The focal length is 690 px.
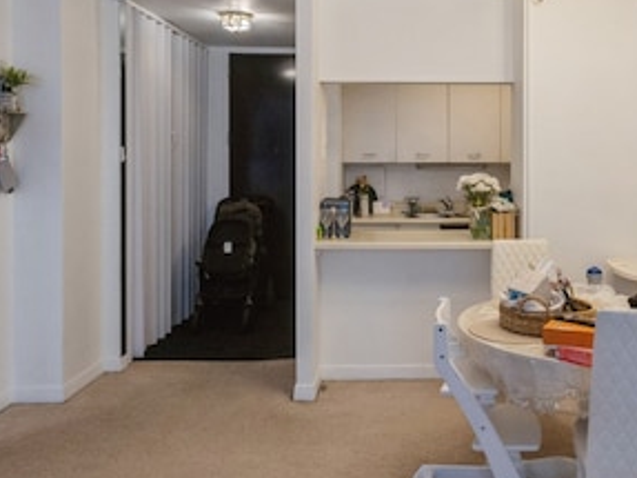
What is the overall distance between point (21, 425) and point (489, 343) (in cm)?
292

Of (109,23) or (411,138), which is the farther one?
(411,138)

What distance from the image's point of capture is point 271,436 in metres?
3.93

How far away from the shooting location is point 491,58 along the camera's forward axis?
452 cm

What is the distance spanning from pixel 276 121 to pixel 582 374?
17.3ft

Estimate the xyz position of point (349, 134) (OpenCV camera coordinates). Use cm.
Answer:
(30, -95, 627)

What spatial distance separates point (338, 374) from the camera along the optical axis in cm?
491

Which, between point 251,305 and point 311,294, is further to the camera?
point 251,305

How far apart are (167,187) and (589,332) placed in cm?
433

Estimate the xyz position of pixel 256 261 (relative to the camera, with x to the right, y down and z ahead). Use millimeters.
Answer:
(-522, 186, 6384)

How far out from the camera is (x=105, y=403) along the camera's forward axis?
462cm

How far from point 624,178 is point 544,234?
624 mm

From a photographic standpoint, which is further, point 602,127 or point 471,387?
point 602,127

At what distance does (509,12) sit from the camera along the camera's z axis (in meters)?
4.47

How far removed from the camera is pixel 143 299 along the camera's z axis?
18.6ft

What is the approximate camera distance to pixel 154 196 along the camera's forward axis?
581 centimetres

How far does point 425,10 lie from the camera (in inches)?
179

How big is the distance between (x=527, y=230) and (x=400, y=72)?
1.36 meters

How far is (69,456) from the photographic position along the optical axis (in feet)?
12.5

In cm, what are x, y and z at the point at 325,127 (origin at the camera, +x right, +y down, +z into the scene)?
(7, -84, 518)

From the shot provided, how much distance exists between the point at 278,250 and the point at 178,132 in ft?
5.45

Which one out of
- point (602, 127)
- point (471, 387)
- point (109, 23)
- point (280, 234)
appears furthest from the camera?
point (280, 234)

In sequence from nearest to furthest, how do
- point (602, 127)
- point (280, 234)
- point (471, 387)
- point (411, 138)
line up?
point (471, 387)
point (602, 127)
point (411, 138)
point (280, 234)
